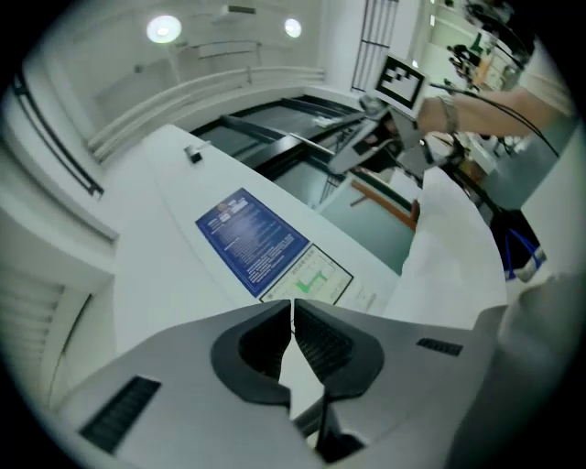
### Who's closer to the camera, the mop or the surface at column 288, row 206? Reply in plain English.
I can't answer that: there isn't a mop in the photo.

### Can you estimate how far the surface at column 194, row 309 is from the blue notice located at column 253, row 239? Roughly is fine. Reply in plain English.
Somewhere around 14 inches.

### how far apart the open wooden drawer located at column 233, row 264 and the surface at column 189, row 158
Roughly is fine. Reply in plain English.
I can't tell, because I don't see any open wooden drawer.

